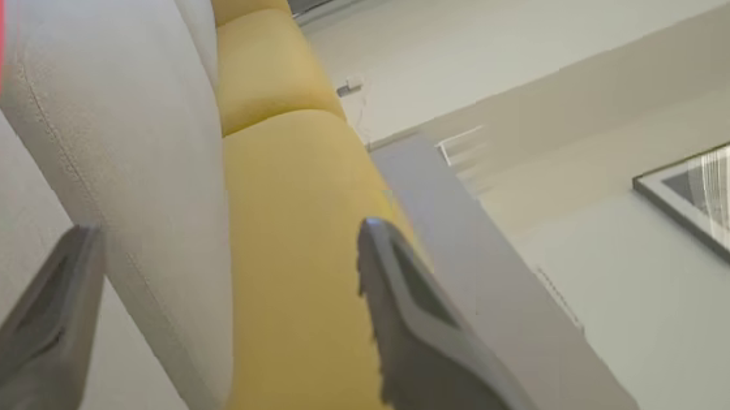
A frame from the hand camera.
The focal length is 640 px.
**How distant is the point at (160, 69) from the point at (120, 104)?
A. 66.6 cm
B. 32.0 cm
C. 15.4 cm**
B

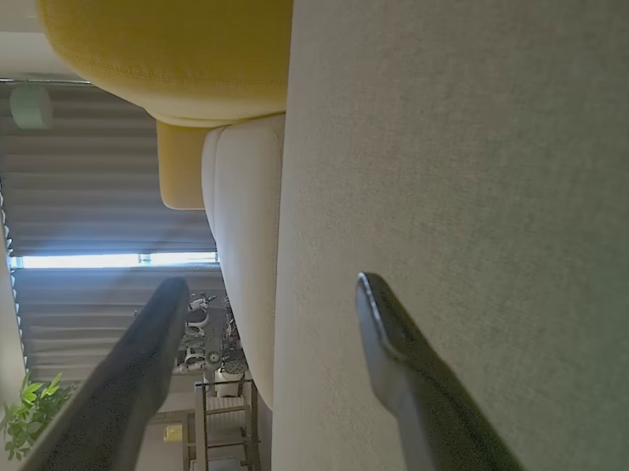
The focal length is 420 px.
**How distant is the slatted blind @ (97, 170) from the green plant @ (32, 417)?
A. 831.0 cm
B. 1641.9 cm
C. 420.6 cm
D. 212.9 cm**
D

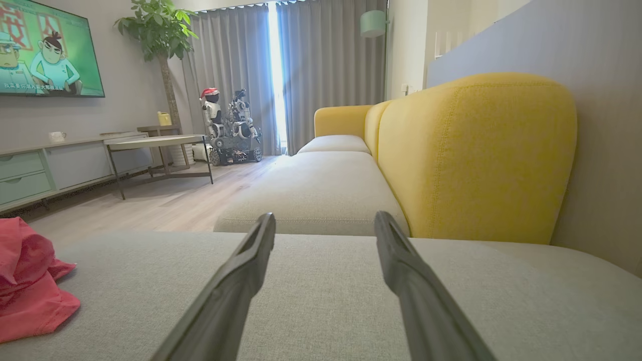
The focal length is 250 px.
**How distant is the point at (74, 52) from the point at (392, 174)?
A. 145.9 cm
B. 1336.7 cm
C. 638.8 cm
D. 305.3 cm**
D

